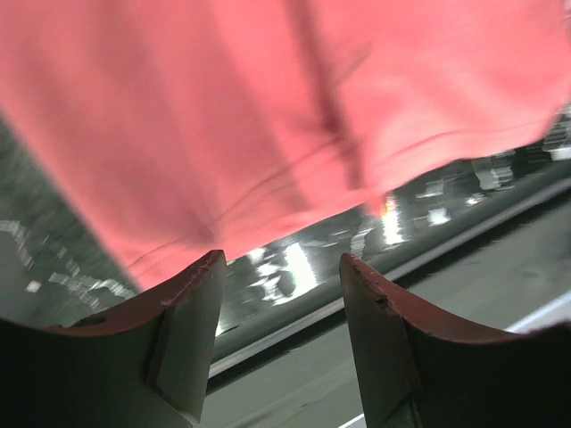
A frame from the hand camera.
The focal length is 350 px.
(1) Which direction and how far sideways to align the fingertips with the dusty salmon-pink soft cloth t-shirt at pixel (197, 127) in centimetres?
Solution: 3.4 centimetres to the left
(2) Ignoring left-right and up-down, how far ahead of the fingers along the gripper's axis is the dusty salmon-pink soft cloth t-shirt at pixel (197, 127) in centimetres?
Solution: 3.4 centimetres
